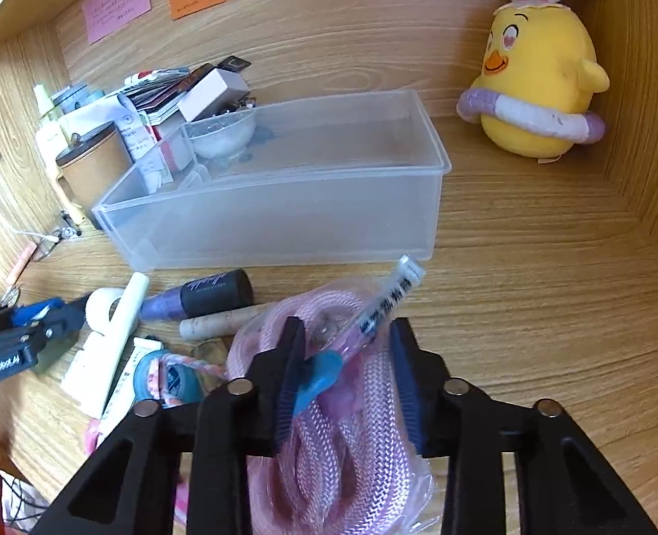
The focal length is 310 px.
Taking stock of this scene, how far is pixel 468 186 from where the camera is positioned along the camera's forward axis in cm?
25.8

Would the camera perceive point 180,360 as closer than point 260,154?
Yes

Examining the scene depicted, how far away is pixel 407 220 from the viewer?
0.182 m

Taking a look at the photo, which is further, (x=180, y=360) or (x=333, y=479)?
(x=180, y=360)

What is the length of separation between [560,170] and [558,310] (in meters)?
0.191

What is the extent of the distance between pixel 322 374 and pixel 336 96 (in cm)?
25.7

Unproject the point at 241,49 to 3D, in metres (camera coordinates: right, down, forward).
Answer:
(-0.122, -0.288, 0.337)

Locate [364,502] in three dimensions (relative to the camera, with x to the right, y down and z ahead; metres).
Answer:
(0.010, 0.076, 0.081)

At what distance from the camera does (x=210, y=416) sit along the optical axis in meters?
0.067

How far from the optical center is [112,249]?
293 mm

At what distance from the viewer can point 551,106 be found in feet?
0.641

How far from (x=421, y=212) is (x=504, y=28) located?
22.9cm

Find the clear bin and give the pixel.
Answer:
(269, 212)

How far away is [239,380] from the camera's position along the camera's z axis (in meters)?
0.081

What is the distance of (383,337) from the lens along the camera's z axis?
116mm

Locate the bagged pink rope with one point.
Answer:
(335, 462)

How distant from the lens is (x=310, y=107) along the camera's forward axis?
0.277 meters

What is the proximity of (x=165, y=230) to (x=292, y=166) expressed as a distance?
0.167 metres

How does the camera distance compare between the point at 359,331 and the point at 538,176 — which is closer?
the point at 359,331
